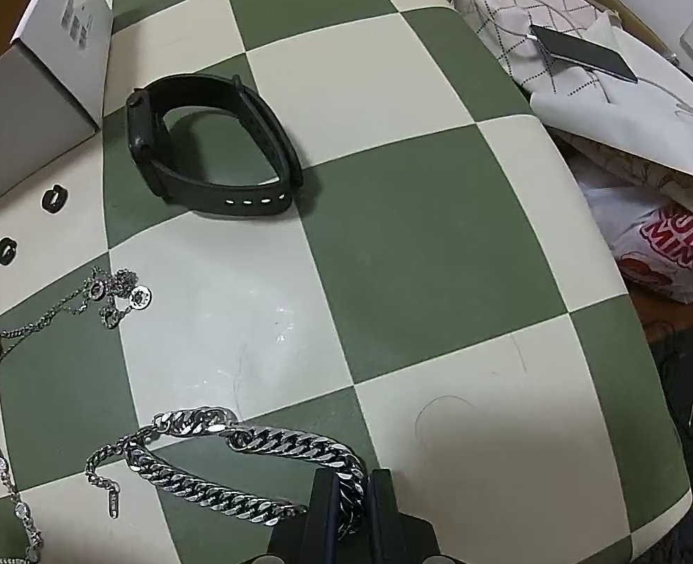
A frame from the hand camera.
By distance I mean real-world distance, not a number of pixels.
The distance from the spot at (537, 280) to the spot at (365, 549) is 0.104 m.
The estimated depth of the spot at (54, 551) from the camera is 0.118 m.
Of the pair the spot at (365, 549) and the spot at (338, 12), the one farther out is the spot at (338, 12).
Taking depth into account, the spot at (471, 390) and the spot at (54, 551) are 0.172 m apart.
The depth of the spot at (85, 166) is 0.172 m.
Relative to the camera, the spot at (341, 421) sits at a depth of 0.127 m.
The spot at (537, 280) has a depth from the camera of 0.136 m.
The Euclidean distance from the spot at (85, 166) to the spot at (338, 12) measures 0.141 m.
